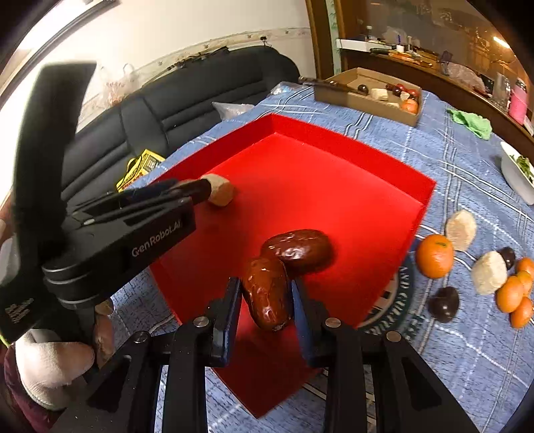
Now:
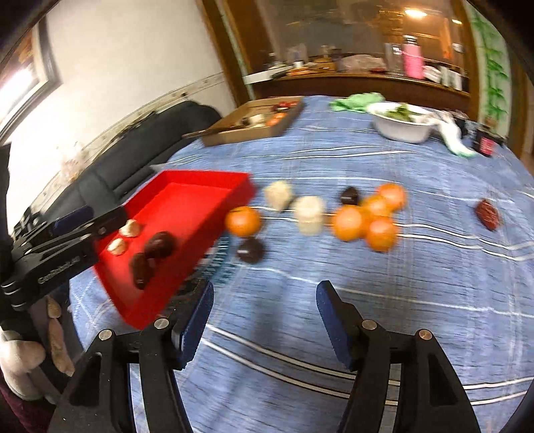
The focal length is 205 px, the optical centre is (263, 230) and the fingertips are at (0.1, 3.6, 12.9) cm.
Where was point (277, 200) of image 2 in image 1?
[467, 239]
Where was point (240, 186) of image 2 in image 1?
[429, 196]
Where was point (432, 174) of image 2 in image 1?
out of view
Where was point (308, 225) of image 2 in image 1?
[490, 288]
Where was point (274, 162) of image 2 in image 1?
[434, 168]
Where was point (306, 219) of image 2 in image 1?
[495, 283]
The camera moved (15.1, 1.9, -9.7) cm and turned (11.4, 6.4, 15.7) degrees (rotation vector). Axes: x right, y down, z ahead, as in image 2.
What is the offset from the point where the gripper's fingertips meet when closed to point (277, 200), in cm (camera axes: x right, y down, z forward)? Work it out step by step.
Same point in image 1: (467, 239)
Lens distortion: too large to triangulate
Depth ≈ 23.1 cm
Right of the camera = (x - centre x) · depth / focal length = (277 - 263) · 23.1 / 205 = 1.6 cm
Down from the camera = (y - centre y) · depth / focal length = (200 - 230) · 23.1 / 205 = -3.4 cm
From the fingertips = (right, down, depth) - fingertips = (1.6, -3.4, 23.1) - (0.1, 3.6, 12.9) = (1.5, -7.0, 10.2) cm
Would the fingertips close on that exact spot? no
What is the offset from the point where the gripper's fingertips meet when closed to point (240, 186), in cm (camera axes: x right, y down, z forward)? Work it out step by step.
Same point in image 1: (429, 196)
Lens distortion: too large to triangulate
Depth ≈ 25.5 cm
Right of the camera ≈ -3.0 cm
Down from the camera ≈ -5.6 cm
From the fingertips = (right, down, depth) - fingertips = (-3.0, -5.6, 25.5) - (0.1, 3.6, 12.9) = (-3.1, -9.2, 12.6) cm
Would the fingertips close on that exact spot? no
